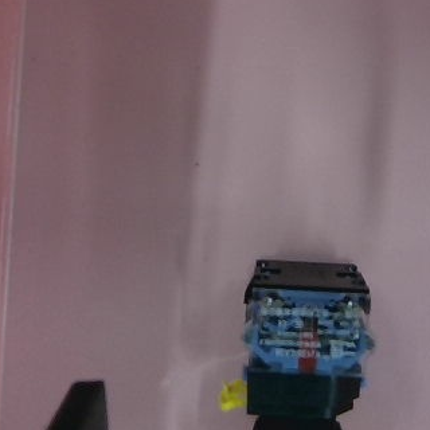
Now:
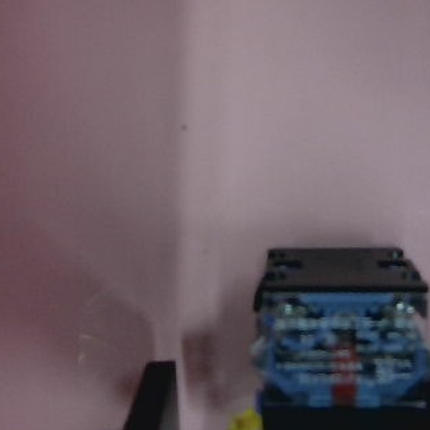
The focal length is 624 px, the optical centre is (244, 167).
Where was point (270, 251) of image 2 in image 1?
[258, 261]
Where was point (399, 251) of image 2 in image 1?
[354, 267]
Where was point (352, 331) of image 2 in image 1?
[315, 319]
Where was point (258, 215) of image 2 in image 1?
[249, 233]
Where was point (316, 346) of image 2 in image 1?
[289, 328]
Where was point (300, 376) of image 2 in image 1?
[276, 350]
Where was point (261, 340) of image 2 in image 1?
[249, 323]
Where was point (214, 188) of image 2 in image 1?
[217, 211]
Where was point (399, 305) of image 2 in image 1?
[349, 303]
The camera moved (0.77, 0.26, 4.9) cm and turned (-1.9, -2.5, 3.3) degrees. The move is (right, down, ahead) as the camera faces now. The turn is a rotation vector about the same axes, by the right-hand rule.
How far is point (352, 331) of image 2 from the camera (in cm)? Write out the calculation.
In image 1: (315, 319)
Lens distortion: small
With the camera's turn undone = (315, 319) rotated by (1.9, 2.5, -3.3) degrees = (350, 293)
Disparity in y = 293 - 331 = -38 px
Pixels from centre = 293 - 167 = 126 px
Depth = (focal length · move down - pixels from centre · move ahead) / disparity = (624 · 0.26 - 126 · 4.9) / (-38) = (162.24 - 617.4) / (-38) = -455.16 / (-38) = 12.0 cm
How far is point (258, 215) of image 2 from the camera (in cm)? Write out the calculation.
In image 1: (249, 233)
Lens distortion: small
With the camera's turn undone = (249, 233) rotated by (1.9, 2.5, -3.3) degrees = (279, 211)
Disparity in x = 279 - 258 = 21 px
Pixels from centre = 279 - 244 = 35 px
Depth = (focal length · move right - pixels from centre · move ahead) / disparity = (624 · 0.77 - 35 · 4.9) / 21 = (480.48 - 171.5) / 21 = 308.98 / 21 = 14.7 cm
